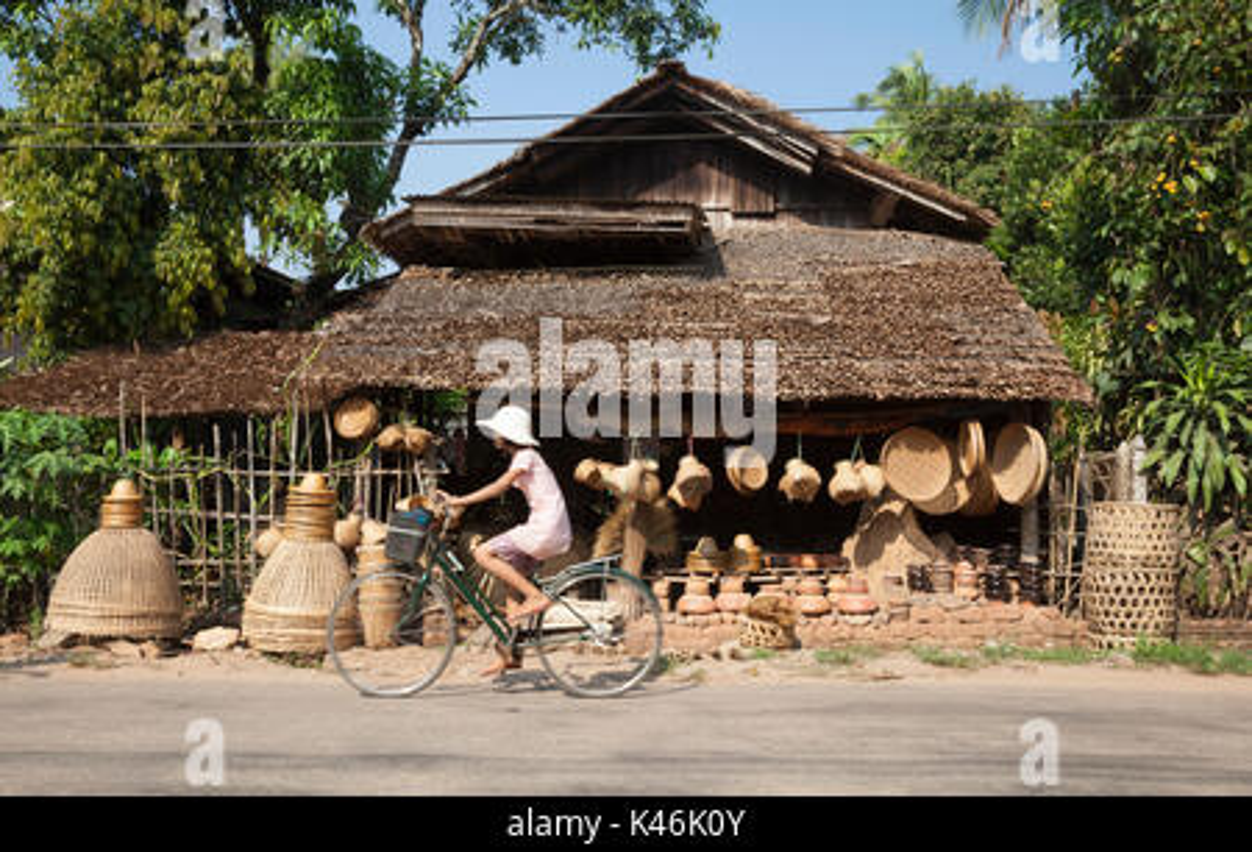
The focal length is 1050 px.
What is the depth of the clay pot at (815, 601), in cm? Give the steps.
Endpoints: (794, 603), (831, 603)
Physical size ≈ 32.6 cm
Size in the image = 831 − 794 = 37 px
Distance from the camera = focal length × physical size / size in the image = 1050 × 32.6 / 37 = 925.1 cm
